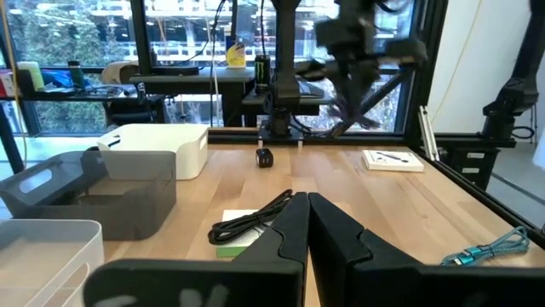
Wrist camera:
Q: Kindly provide the distance between the table near (341, 175) and point (106, 67). (Unit: centimetres)
A: about 289.5 cm
Q: Camera distance of point (530, 87), in centimetres?
A: about 67.0 cm
Q: Which is at less depth: the table near (341, 175) or point (106, 67)?
A: the table near (341, 175)
Q: Estimate how far from the lens point (152, 65) is. (Unit: centimetres)
A: about 110.2 cm
Q: Relative to the camera, is point (370, 155) farther off than point (249, 228)?
A: yep
Q: How far is point (337, 61) from where the picture was taken, in centimetres?
A: about 40.6 cm
